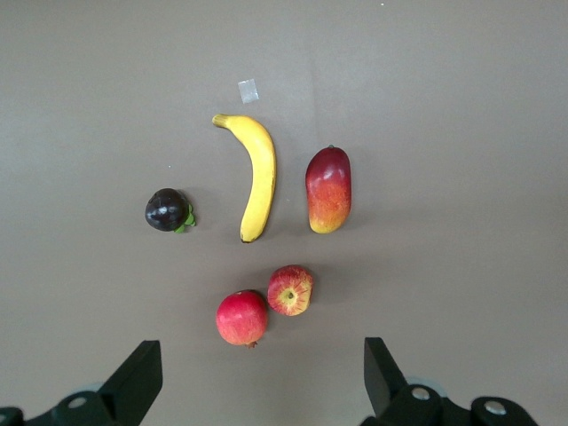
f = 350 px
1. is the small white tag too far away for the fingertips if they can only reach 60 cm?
Nope.
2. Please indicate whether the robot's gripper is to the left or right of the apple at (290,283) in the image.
Left.
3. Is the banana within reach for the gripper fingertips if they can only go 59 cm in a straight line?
Yep.
